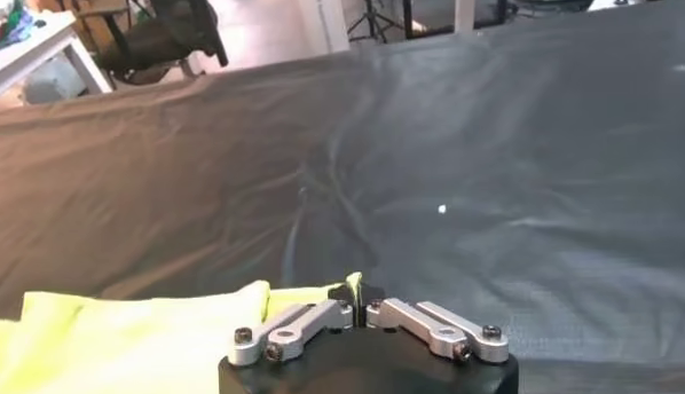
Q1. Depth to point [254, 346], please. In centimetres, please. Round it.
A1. 15

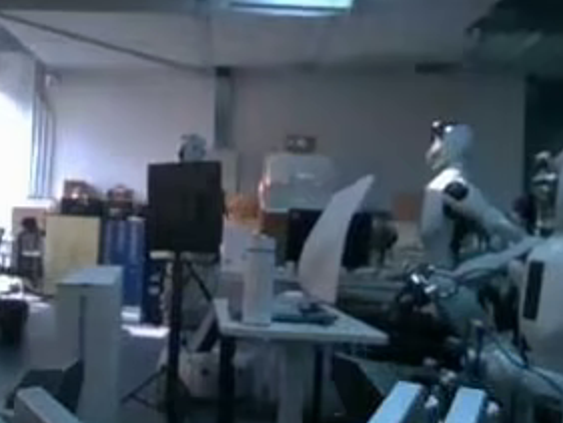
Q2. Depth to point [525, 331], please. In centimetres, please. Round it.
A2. 191

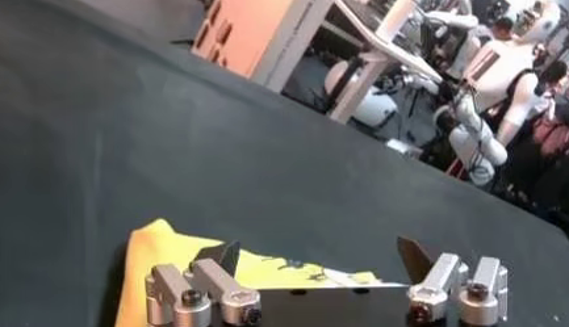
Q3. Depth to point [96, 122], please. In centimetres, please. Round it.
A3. 36

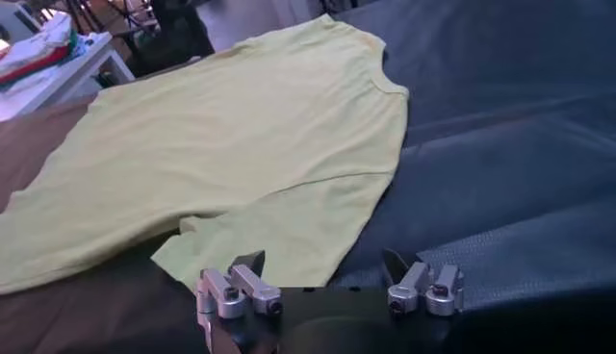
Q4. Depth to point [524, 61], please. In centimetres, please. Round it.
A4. 38

